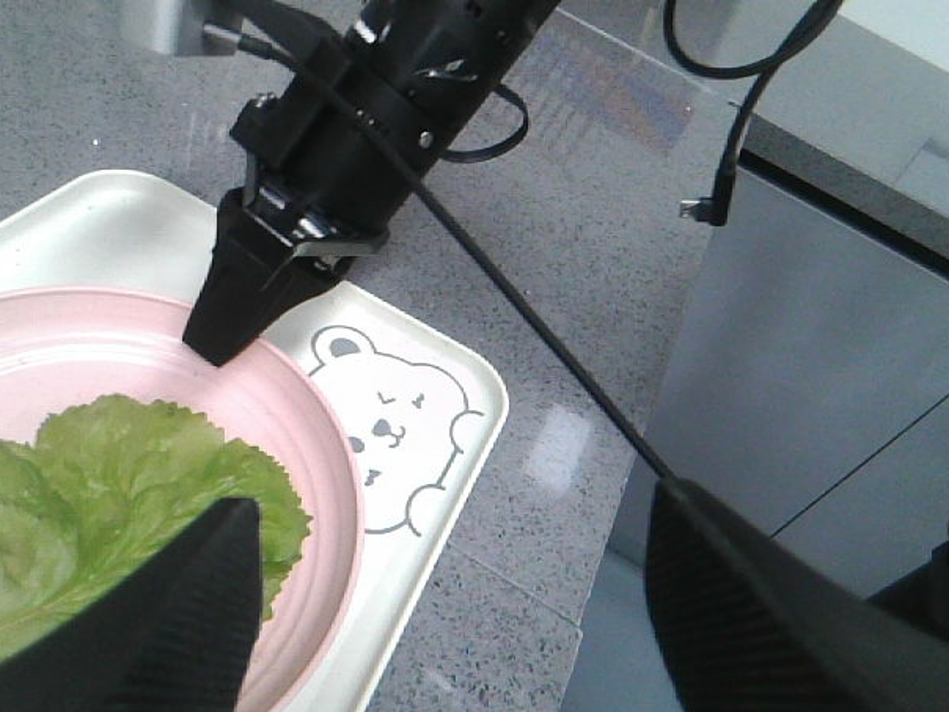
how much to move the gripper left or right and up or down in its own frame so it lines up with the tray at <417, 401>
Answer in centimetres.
left by 1.1 centimetres / down by 10.4 centimetres
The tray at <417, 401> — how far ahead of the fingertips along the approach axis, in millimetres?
roughly 264 millimetres
